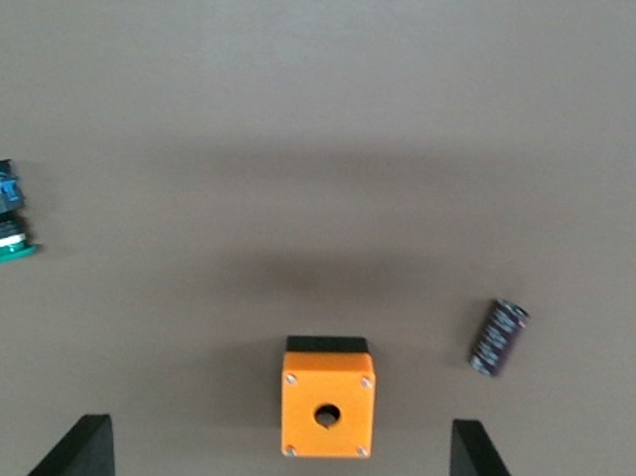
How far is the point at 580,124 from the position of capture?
1.512 ft

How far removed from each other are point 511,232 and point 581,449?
0.774 ft

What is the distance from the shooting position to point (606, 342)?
520 mm

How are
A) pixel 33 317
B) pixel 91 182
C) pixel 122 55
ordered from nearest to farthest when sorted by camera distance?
pixel 122 55 → pixel 91 182 → pixel 33 317

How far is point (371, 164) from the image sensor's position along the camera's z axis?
1.538ft

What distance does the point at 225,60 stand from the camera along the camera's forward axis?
0.444 metres

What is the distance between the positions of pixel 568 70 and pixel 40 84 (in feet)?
1.359

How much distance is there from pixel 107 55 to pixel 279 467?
1.303 feet

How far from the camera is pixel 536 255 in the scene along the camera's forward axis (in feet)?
1.620

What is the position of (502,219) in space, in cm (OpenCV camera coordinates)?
(15.6, -1.6, 48.4)

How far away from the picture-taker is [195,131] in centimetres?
45.9

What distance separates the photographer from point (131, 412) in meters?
0.534

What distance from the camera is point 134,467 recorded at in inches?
21.72

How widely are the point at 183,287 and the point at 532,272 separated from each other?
0.302 m

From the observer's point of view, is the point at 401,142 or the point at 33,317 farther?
the point at 33,317

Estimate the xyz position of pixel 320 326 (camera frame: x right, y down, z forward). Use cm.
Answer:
(0.3, 7.8, 51.1)

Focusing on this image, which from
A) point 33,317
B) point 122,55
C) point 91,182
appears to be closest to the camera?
point 122,55

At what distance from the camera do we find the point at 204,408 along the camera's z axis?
533 millimetres

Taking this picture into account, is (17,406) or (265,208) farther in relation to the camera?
(17,406)

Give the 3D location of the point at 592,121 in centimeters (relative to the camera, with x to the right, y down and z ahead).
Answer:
(22.2, -9.5, 46.0)

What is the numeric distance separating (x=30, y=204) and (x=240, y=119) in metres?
0.189

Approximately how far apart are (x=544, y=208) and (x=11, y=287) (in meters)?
0.459

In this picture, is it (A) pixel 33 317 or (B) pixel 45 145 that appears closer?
(B) pixel 45 145
